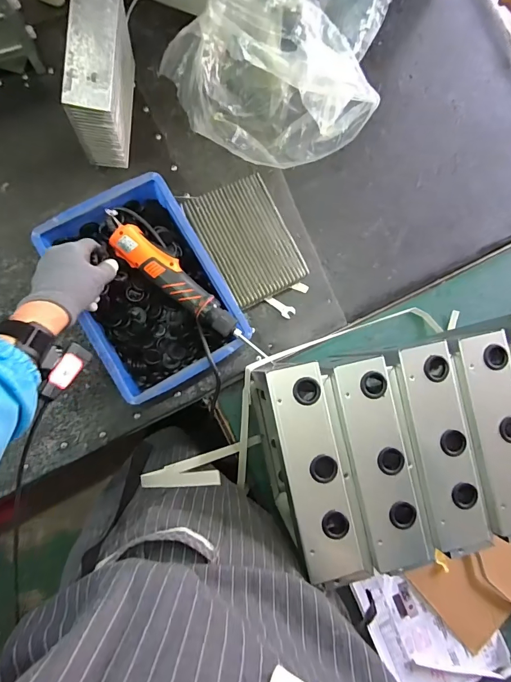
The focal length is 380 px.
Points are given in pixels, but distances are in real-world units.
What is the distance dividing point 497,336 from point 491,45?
691mm

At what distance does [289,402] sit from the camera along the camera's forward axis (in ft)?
1.33

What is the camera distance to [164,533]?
1.251 feet

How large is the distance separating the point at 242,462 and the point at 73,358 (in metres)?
0.30

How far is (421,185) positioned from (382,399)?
19.75 inches

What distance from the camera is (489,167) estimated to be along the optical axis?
0.74 m

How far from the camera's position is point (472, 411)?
437 millimetres

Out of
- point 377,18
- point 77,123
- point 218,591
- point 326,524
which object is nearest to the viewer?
point 218,591

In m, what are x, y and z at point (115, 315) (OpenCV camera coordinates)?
(-0.213, -0.038, 0.581)

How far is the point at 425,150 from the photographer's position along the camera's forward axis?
2.361 ft

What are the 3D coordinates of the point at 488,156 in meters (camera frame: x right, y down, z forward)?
(0.457, -0.362, 0.743)

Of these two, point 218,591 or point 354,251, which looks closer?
point 218,591

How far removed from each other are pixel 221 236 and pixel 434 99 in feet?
1.68

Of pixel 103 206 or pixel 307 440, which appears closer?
pixel 307 440

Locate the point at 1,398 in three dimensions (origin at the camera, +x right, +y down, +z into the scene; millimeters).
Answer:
(-228, 52, 342)

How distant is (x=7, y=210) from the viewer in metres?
0.62

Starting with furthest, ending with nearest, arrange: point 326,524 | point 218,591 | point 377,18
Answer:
point 377,18
point 326,524
point 218,591

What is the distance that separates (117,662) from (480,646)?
748mm

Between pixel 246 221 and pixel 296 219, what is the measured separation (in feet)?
0.35

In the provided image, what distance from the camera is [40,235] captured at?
54.2 cm

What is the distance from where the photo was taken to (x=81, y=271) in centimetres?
47.7

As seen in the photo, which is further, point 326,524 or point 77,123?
point 77,123

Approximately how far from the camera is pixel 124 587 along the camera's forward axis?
0.27 m
